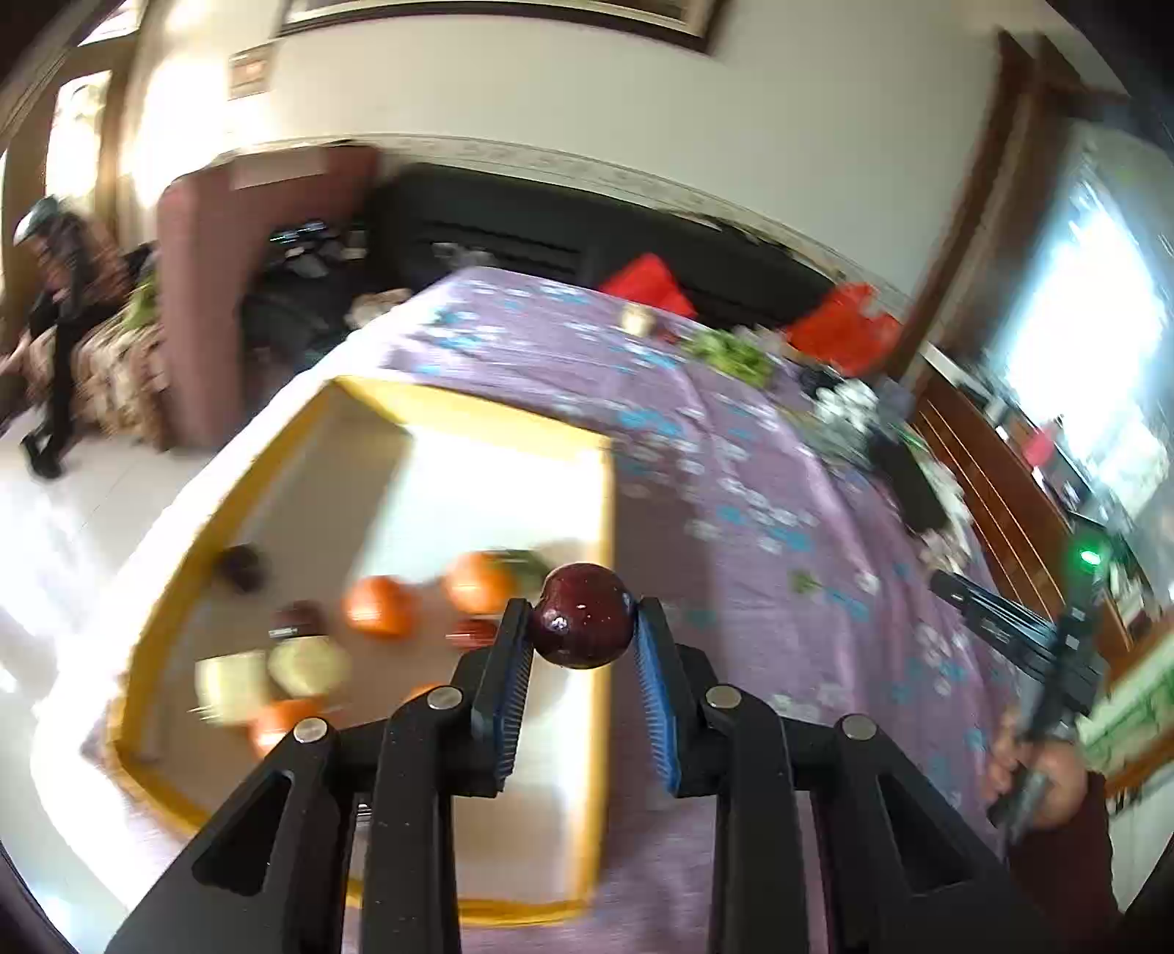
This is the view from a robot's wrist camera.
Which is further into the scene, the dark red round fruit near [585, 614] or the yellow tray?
The yellow tray.
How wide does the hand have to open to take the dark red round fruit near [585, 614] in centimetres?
2.5 centimeters.
